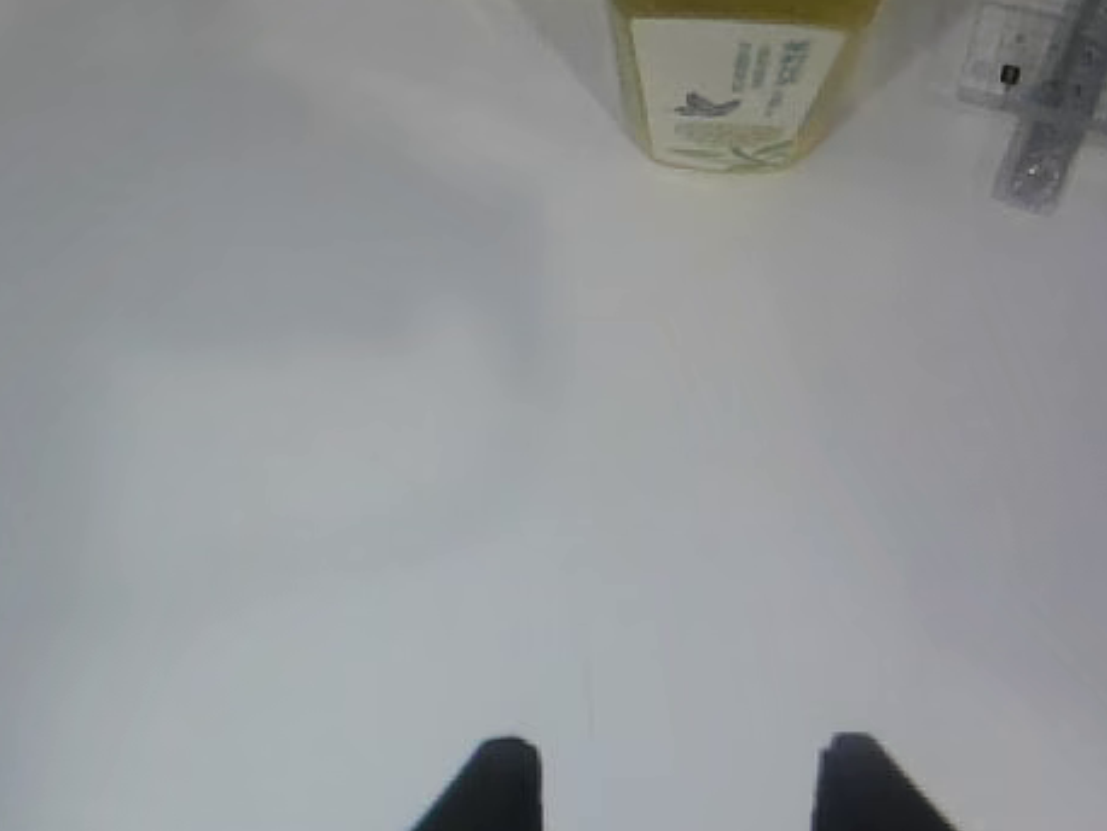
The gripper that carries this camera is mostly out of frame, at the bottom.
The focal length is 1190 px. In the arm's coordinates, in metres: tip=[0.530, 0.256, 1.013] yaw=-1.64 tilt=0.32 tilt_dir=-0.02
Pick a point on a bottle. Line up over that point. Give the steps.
Bottle: pixel (745, 66)
Going straight down, the gripper lands at: (678, 572)
Gap right in the picture: about 0.013 m
Gap up in the picture: about 0.121 m
Picture right, in the arm's axes = (cos(yaw), sin(yaw)) = (cos(-1.64), sin(-1.64)) = (-0.069, -0.998)
Picture up, in the arm's axes = (-sin(yaw), cos(yaw)) = (0.998, -0.069)
Move = gap right * picture right + gap up * picture up = 0.013 * (-0.069, -0.998) + 0.121 * (0.998, -0.069) = (0.120, -0.021) m
Goal = tip + move = (0.530, 0.256) + (0.120, -0.021) = (0.650, 0.235) m
Distance to move = sqrt(0.120^2 + (-0.021)^2) = 0.122 m
Lined up before moving (within 0.02 m)? 0.122 >= 0.02, so no
